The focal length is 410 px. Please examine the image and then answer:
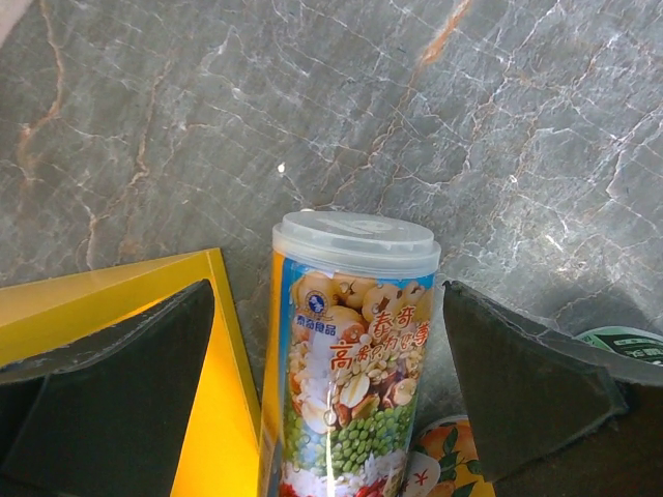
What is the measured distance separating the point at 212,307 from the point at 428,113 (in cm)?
12.2

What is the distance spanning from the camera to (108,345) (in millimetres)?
88

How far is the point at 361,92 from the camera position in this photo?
18.3cm

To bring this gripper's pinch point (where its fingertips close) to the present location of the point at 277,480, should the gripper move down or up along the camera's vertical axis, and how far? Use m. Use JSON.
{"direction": "down", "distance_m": 0.076}

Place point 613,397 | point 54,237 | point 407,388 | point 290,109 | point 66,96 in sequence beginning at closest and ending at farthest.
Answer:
point 613,397 → point 407,388 → point 290,109 → point 66,96 → point 54,237

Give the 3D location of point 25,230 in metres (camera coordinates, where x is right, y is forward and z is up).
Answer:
(-0.192, 0.251, 0.012)

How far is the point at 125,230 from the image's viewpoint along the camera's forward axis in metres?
0.231

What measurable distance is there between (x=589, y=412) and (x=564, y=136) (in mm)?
134

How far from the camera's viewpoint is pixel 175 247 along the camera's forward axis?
0.737 ft

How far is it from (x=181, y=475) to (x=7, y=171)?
21.3 centimetres

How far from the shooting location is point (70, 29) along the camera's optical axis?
216 mm

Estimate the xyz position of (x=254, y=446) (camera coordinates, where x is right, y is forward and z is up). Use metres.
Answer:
(-0.042, 0.221, -0.108)

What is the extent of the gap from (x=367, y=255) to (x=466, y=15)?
0.373ft

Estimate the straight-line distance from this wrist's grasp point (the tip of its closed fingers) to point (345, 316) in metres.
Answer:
0.017

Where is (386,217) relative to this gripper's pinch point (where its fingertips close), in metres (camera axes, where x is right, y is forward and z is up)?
(0.027, 0.037, 0.032)

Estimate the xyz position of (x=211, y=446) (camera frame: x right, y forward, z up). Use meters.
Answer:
(-0.068, 0.228, -0.112)

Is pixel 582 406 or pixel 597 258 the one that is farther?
pixel 597 258

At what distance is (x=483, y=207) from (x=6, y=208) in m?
0.281

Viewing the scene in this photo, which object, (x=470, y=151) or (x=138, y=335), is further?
(x=470, y=151)

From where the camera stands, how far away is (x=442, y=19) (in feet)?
0.553

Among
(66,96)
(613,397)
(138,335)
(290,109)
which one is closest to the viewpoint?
(613,397)

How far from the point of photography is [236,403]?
0.218 m

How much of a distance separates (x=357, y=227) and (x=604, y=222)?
0.105 metres

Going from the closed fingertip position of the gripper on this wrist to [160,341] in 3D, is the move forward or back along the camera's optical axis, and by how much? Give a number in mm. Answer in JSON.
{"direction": "back", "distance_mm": 46}

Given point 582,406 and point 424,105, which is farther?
point 424,105

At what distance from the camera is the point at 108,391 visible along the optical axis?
80mm

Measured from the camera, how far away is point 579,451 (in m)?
0.070
